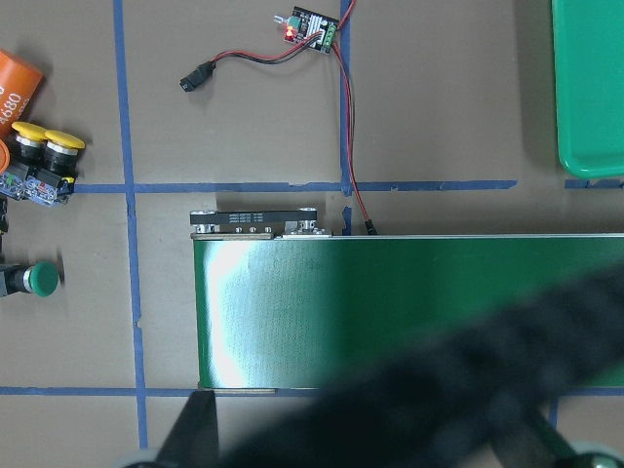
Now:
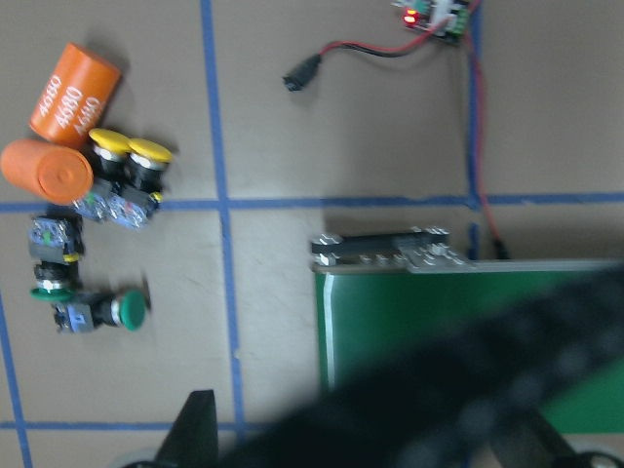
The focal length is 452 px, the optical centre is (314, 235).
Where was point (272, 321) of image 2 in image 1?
[171, 294]
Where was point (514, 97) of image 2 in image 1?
[377, 99]
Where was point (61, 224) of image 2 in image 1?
out of view
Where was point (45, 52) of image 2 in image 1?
out of view
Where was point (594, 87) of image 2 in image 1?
[444, 92]
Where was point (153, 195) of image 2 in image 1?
[66, 178]
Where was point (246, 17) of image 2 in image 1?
[151, 29]
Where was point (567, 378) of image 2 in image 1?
moved
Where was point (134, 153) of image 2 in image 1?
[49, 141]
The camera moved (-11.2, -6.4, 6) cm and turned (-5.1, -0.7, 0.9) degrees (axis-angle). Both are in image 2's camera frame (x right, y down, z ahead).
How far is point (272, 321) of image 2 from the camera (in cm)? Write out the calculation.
Same point in image 1: (171, 294)
Lens distortion: small
With the camera's turn undone = (171, 294) rotated by (5.1, 0.7, -0.9) degrees = (179, 255)
Disparity in x = 179 − 272 = -93 px
Pixels from centre = 179 − 314 = -135 px
Depth = (focal length × move right − pixels from centre × move ahead) ÷ disparity = (452 × (-11.2) − (-135) × 6) ÷ (-93) = (-5062.4 − (-810)) ÷ (-93) = -4252.4 ÷ (-93) = 45.7 cm
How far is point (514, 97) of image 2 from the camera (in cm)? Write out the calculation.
Same point in image 1: (377, 99)
Lens distortion: small
With the camera's turn undone = (377, 99) rotated by (5.1, 0.7, -0.9) degrees = (382, 52)
Disparity in x = 382 − 514 = -132 px
Pixels from centre = 382 − 314 = 68 px
Depth = (focal length × move right − pixels from centre × move ahead) ÷ disparity = (452 × (-11.2) − 68 × 6) ÷ (-132) = (-5062.4 − 408) ÷ (-132) = -5470.4 ÷ (-132) = 41.4 cm
